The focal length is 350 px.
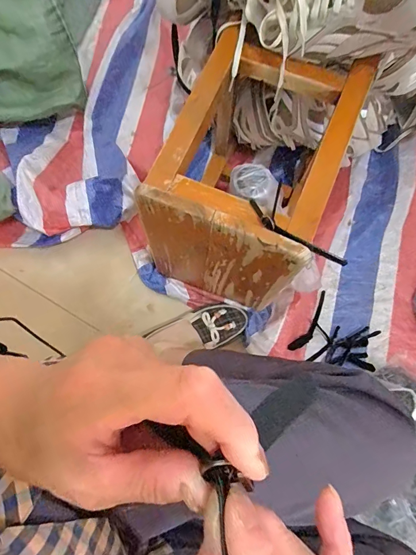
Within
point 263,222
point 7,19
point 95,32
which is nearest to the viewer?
point 263,222

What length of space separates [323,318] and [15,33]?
0.849 meters

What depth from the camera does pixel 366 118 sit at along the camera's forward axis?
0.697 meters

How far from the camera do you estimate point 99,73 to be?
2.778 feet

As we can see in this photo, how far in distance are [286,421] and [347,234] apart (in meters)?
0.550

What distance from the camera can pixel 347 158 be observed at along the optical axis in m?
0.762

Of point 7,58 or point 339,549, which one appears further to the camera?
point 7,58

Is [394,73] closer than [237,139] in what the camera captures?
Yes

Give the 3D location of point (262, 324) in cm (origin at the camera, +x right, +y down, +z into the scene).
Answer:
(10.7, 9.2, 67.6)

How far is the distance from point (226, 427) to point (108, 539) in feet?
0.736

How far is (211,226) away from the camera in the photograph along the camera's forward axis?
0.416 meters

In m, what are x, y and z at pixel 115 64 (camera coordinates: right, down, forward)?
(-0.232, -0.537, 0.876)

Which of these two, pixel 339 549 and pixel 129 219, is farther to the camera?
pixel 129 219

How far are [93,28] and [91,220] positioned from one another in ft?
1.903

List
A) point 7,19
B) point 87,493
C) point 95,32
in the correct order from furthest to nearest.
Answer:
point 95,32, point 7,19, point 87,493

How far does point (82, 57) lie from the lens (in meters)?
0.848

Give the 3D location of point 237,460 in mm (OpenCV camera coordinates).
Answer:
(11, 67, 128)

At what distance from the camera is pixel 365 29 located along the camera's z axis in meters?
0.402

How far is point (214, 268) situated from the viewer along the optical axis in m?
0.555

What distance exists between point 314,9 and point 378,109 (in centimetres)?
35.6

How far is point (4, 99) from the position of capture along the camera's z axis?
0.758 m

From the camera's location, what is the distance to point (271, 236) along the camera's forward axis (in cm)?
39.9

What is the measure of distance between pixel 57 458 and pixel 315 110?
2.244 ft
